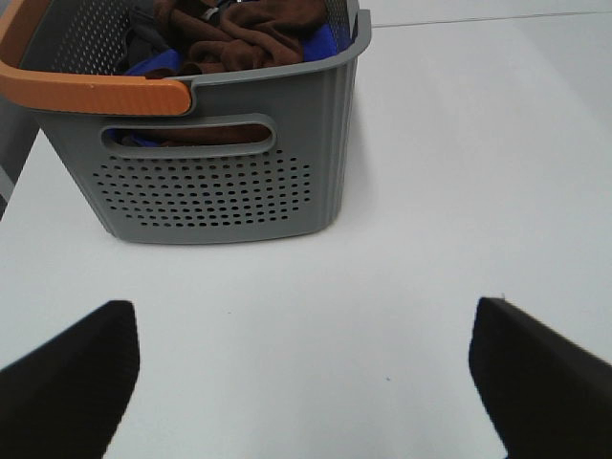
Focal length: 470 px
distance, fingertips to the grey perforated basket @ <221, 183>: 265 mm.
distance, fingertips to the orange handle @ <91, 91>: 244 mm.
